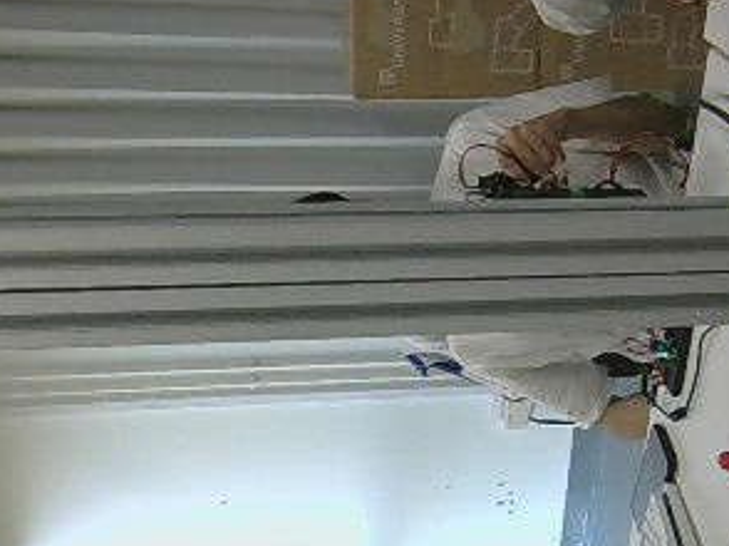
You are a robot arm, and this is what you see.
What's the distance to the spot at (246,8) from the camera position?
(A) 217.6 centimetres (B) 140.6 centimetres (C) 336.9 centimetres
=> C
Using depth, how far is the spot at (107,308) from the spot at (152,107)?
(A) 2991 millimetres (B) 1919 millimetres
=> A
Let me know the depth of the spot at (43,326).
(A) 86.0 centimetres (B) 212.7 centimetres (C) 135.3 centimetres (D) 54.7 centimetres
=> D
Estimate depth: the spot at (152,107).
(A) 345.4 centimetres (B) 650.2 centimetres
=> A
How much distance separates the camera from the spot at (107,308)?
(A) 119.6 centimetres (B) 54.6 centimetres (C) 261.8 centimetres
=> B
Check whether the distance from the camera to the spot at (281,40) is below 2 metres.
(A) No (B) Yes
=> A
